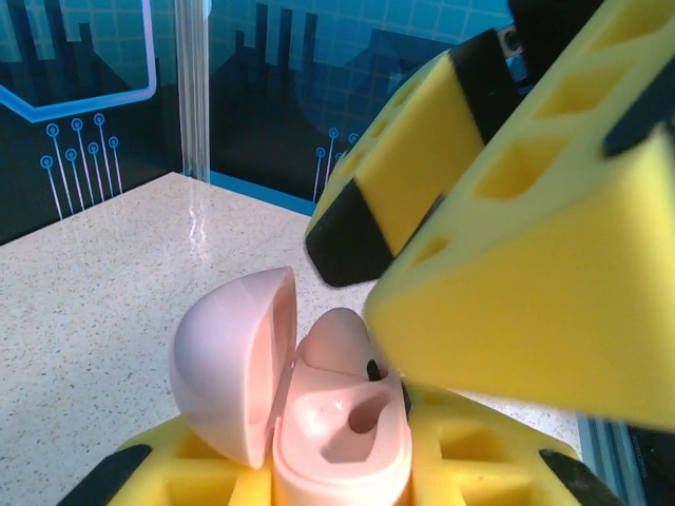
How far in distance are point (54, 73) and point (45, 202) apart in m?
0.17

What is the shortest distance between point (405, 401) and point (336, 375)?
0.01 m

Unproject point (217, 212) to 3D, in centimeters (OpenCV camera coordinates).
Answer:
(-19.5, -6.5, 67.0)

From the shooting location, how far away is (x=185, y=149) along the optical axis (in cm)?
78.4

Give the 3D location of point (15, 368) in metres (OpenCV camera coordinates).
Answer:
(-0.297, 0.107, 0.374)

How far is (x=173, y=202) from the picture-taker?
67.6 centimetres

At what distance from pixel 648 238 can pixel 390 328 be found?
0.03 metres

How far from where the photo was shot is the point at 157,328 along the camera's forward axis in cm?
44.2

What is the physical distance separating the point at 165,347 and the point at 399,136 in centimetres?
39.3

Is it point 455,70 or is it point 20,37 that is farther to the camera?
point 20,37

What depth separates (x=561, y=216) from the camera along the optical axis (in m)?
0.04

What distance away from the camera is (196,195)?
710mm

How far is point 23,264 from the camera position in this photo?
19.54 inches

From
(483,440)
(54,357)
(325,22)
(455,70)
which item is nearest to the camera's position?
(483,440)

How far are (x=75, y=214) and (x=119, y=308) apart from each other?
24.0 centimetres

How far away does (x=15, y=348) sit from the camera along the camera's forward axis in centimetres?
39.3

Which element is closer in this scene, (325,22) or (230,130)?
(325,22)

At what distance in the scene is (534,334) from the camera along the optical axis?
0.05 meters

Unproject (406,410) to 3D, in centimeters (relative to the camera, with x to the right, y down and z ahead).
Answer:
(1.2, 2.7, 6.9)

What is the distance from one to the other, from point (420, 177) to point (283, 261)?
19.12 inches

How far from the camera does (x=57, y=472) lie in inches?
12.05

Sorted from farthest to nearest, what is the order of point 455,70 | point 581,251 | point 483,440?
point 455,70
point 483,440
point 581,251

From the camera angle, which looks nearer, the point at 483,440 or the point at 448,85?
the point at 483,440
